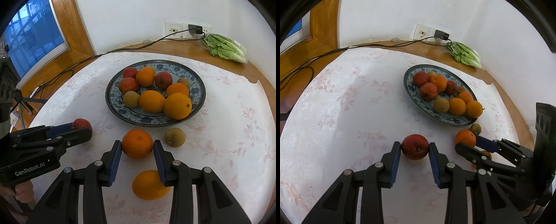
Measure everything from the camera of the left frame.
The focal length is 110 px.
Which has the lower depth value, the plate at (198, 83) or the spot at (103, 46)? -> The plate at (198, 83)
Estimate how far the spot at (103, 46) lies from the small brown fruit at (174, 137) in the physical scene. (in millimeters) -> 469mm
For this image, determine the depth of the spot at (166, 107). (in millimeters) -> 125mm
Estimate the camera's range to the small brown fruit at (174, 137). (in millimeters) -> 115mm
